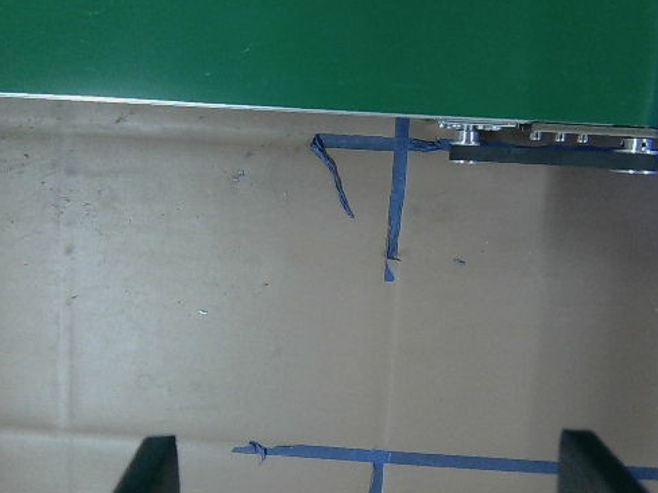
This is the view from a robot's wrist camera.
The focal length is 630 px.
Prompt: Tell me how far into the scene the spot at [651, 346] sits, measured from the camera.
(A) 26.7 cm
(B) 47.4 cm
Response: (B) 47.4 cm

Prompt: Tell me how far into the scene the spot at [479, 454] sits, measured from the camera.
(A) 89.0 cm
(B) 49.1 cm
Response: (B) 49.1 cm

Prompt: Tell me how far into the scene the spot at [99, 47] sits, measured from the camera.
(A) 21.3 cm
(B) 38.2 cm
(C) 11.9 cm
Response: (B) 38.2 cm

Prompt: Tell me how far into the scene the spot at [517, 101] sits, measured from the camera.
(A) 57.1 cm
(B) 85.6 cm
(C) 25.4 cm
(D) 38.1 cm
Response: (D) 38.1 cm

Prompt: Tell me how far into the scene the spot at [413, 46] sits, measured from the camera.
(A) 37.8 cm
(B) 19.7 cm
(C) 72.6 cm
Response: (A) 37.8 cm

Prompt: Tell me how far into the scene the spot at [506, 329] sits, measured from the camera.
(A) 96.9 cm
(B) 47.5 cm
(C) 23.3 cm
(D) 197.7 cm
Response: (B) 47.5 cm

